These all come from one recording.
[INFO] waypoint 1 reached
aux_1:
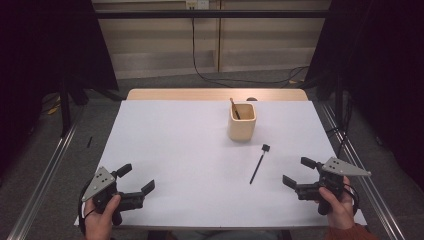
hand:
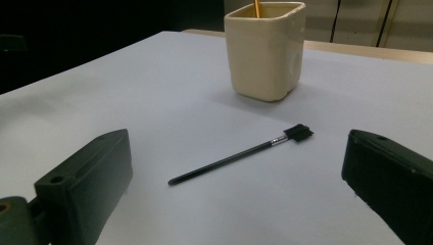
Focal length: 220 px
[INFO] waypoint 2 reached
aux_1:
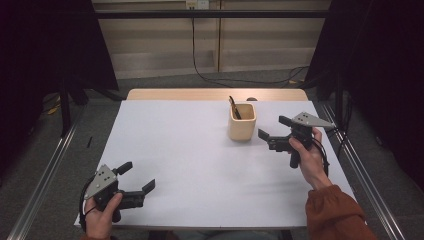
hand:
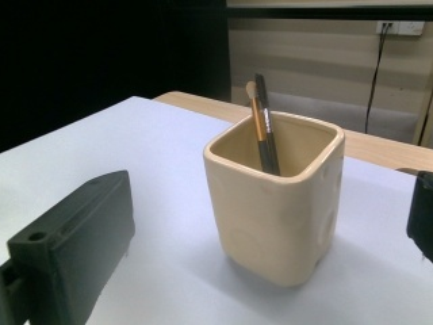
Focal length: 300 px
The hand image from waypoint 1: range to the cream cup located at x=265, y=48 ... 254 mm
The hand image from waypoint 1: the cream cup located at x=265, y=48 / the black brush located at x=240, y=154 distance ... 124 mm
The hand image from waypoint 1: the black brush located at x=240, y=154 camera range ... 234 mm
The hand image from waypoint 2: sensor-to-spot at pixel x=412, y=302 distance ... 201 mm
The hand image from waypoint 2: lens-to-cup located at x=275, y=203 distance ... 176 mm
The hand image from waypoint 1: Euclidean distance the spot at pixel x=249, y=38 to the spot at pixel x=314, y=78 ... 143 mm
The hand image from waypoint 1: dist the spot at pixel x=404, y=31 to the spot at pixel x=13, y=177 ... 1620 mm
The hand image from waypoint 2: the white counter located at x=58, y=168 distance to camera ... 438 mm
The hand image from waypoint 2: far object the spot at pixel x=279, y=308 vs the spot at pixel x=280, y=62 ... the spot at pixel x=280, y=62
